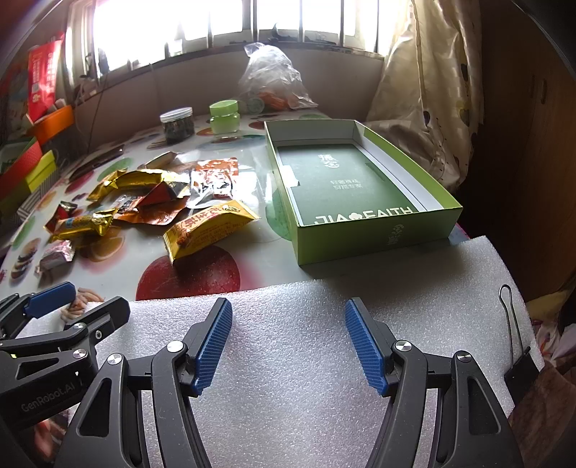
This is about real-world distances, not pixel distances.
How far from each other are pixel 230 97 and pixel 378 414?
0.742 meters

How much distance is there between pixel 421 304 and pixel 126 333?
0.194 metres

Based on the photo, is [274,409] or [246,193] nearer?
[274,409]

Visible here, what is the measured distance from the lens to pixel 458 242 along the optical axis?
6.49 inches

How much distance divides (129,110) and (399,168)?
2.509 ft

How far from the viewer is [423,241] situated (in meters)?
0.163

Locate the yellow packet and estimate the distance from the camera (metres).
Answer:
(208, 230), 0.160 metres

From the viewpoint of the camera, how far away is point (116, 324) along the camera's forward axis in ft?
0.330

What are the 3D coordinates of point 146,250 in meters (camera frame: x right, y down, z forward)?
(-0.122, 0.005, 0.165)

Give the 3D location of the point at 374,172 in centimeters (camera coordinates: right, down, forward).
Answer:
(10.6, -8.8, 24.4)

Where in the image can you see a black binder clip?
[518,370]

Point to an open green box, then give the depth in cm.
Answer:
(360, 190), 21.6 cm

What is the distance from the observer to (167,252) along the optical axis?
0.535ft

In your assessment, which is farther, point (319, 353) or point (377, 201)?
point (377, 201)

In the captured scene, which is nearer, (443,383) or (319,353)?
(443,383)

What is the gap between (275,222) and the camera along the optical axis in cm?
18.7

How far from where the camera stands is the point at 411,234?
152 mm

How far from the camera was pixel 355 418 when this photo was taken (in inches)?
3.13

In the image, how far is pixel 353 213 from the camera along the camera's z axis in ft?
0.626

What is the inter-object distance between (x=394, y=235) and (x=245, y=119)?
1.486 feet
